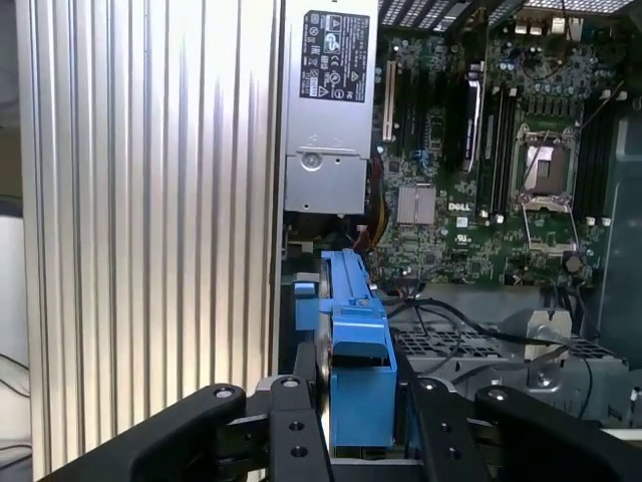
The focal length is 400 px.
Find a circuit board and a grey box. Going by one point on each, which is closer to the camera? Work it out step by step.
Circuit board: pixel (477, 238), depth ≈ 47.7 cm
Grey box: pixel (326, 125), depth ≈ 30.4 cm
Depths: 30.4 < 47.7
Closer to the camera: grey box
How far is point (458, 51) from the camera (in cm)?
44.7
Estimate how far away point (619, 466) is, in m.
0.080
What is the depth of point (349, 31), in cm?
29.7
